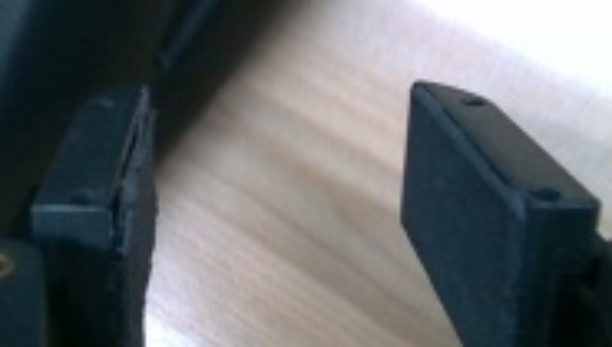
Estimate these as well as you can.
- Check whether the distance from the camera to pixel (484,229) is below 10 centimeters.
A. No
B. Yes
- B
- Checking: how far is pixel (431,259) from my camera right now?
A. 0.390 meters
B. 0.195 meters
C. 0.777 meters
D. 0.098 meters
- D
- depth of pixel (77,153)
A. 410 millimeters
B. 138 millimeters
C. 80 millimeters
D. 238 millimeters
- C
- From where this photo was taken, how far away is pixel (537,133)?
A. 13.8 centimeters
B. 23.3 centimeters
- A
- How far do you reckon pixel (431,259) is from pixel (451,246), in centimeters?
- 0.7 centimeters
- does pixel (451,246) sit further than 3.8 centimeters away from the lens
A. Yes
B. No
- A
